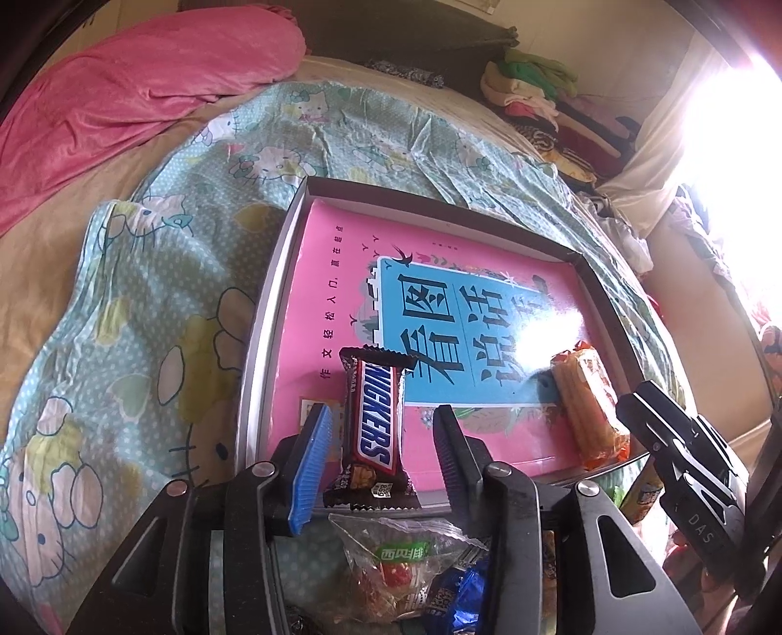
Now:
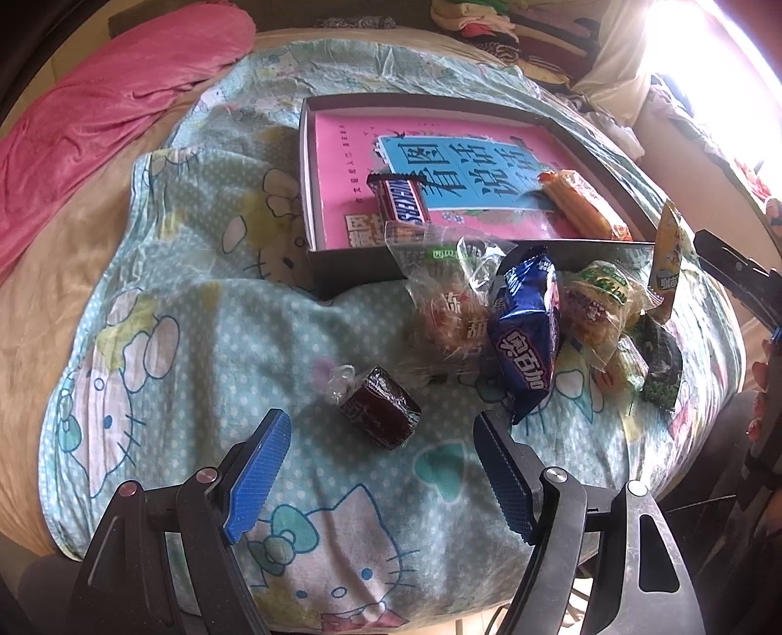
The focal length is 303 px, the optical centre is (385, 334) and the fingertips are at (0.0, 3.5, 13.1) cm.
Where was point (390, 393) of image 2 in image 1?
out of view
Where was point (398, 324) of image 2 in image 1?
[331, 567]
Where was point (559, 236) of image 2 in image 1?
[553, 452]
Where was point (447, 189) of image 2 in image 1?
[440, 369]
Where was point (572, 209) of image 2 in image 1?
[578, 409]
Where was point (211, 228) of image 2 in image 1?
[153, 342]
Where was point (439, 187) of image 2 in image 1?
[431, 365]
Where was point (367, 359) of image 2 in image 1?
[290, 598]
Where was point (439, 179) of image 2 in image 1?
[434, 350]
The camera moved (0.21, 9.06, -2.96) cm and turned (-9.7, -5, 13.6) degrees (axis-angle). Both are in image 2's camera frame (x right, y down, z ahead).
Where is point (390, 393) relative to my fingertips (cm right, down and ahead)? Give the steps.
In image 1: out of view, so can't triangulate
Estimated depth ≈ 11.9 cm
Right of the camera = (x - centre x) * depth / focal length = (390 - 385) * 11.9 / 303 = 0.2 cm
Down from the camera = (y - centre y) * depth / focal length = (393 - 334) * 11.9 / 303 = 2.3 cm
From the fingertips = (right, down, depth) - fingertips = (0.2, 2.3, 11.9) - (0.0, 3.5, 13.1) = (0.2, -1.2, -1.2) cm
Between the fingers? maybe
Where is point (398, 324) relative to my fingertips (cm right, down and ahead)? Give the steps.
In image 1: (331, 567)
Lens distortion: too large to triangulate
Estimated depth ≈ 14.6 cm
Right of the camera = (x - centre x) * depth / focal length = (398 - 385) * 14.6 / 303 = 0.6 cm
Down from the camera = (y - centre y) * depth / focal length = (324 - 334) * 14.6 / 303 = -0.5 cm
From the fingertips = (right, down, depth) - fingertips = (0.6, -0.5, 14.6) - (0.0, 3.5, 13.1) = (0.6, -4.0, 1.5) cm
Between the fingers? no
